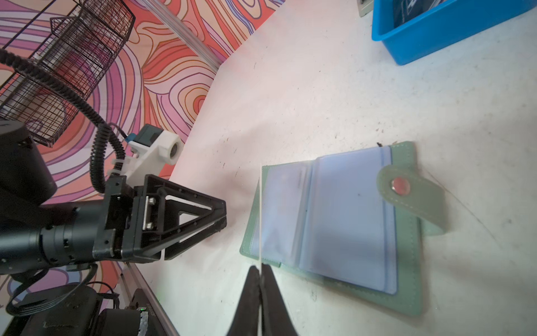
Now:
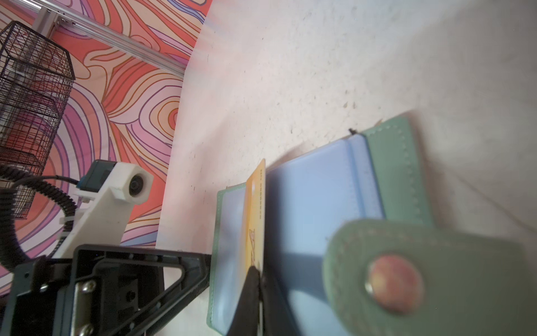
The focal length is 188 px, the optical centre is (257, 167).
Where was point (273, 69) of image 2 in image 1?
[326, 95]
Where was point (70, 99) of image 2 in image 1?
[117, 56]
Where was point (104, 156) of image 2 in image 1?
[131, 115]
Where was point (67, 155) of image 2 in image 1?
[100, 104]
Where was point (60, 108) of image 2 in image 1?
[108, 61]
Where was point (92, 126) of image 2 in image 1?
[128, 86]
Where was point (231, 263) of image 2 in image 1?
[270, 213]
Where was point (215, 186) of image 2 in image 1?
[253, 165]
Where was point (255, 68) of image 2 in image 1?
[309, 89]
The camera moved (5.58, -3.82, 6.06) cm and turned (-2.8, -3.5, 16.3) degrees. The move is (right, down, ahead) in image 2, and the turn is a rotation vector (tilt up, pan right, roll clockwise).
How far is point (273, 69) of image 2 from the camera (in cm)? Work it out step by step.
In image 1: (326, 95)
Lens distortion: small, but non-square pixels can throw off triangulation
Depth ≈ 15.7 cm
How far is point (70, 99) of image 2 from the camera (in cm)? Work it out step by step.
In image 1: (117, 56)
Lens distortion: small, but non-square pixels can throw off triangulation
Depth ≈ 53.8 cm
